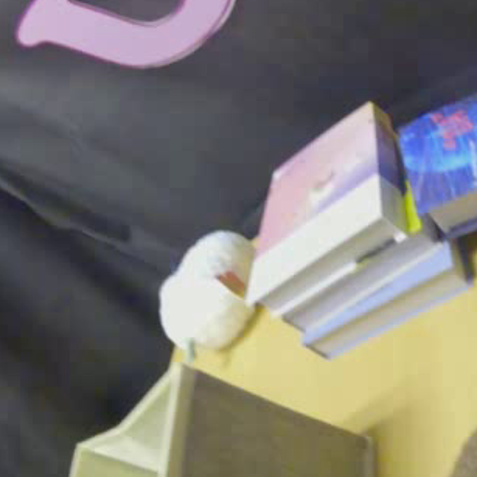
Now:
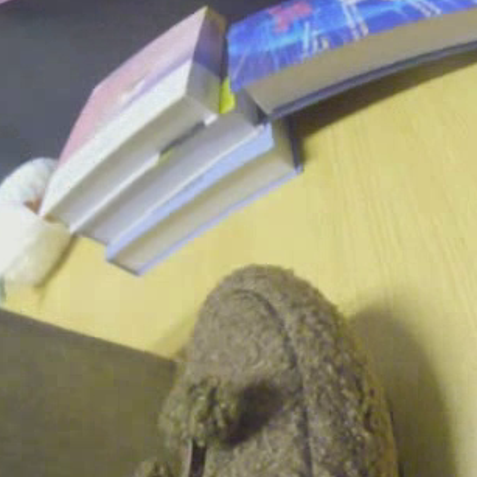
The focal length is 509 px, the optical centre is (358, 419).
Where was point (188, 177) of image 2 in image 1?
[378, 283]
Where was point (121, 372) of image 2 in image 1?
[329, 444]
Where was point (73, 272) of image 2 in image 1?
[259, 343]
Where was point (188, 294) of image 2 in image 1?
[375, 381]
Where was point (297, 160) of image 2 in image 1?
[468, 275]
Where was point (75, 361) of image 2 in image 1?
[297, 433]
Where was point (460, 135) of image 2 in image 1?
out of view
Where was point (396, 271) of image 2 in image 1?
out of view
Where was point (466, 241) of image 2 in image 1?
out of view
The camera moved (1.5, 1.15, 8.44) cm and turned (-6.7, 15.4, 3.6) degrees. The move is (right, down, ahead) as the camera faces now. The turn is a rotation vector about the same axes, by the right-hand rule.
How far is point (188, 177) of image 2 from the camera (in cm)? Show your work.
Same point in image 1: (378, 283)
Lens distortion: too large to triangulate
Depth ≈ 28.2 cm
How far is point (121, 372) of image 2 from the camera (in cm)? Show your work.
Same point in image 1: (329, 444)
Lens distortion: too large to triangulate
Depth ≈ 26.3 cm
